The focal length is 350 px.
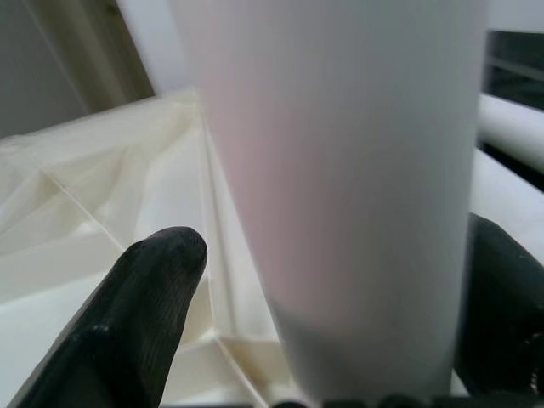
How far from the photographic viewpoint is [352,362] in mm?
65

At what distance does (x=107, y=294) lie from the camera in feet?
0.211

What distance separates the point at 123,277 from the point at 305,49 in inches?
2.20

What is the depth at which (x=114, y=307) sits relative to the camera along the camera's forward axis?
0.199ft

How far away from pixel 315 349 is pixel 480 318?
0.102 feet

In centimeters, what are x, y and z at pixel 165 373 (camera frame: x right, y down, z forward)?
(-2.3, 3.7, 7.1)

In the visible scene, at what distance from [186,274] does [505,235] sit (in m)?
0.075

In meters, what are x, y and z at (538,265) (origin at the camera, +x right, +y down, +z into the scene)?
(0.048, 0.012, 0.061)

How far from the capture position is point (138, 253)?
0.257ft

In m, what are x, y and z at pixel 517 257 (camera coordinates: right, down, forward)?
(0.047, 0.011, 0.066)

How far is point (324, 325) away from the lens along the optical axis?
0.195 feet

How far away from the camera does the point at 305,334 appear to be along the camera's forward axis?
62 mm

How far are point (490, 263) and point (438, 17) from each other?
0.147 feet

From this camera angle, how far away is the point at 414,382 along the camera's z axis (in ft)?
0.215

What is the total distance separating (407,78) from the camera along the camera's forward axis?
0.040 meters

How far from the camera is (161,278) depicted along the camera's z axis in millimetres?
73
